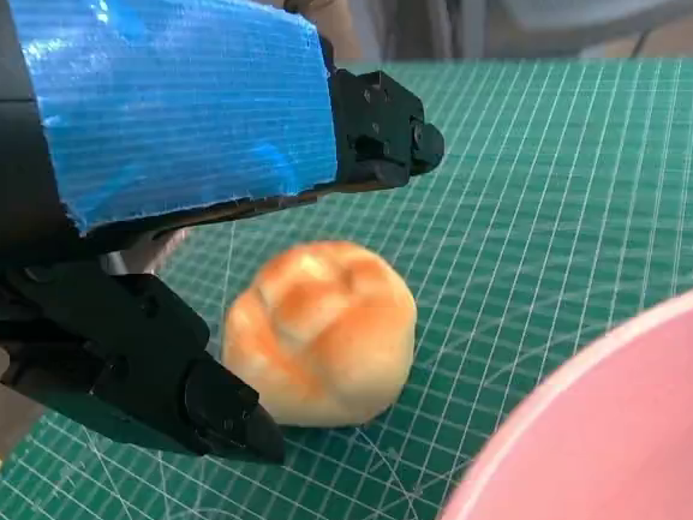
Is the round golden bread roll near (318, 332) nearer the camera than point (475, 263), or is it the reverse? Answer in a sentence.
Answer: Of point (475, 263) and the round golden bread roll near (318, 332), the one nearer the lens is the round golden bread roll near (318, 332).
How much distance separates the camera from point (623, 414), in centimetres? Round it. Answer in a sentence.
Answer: The camera is separated from point (623, 414) by 9 centimetres.
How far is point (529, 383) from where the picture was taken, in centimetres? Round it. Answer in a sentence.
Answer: Seen from the camera, point (529, 383) lies at a depth of 18 centimetres.
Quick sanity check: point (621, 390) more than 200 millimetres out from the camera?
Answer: no
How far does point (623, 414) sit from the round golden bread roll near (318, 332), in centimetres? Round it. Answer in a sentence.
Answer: A string stretched from the round golden bread roll near (318, 332) to point (623, 414) would measure 10 centimetres.
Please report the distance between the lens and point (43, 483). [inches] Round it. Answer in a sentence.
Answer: The estimated depth of point (43, 483) from the camera is 8 inches.
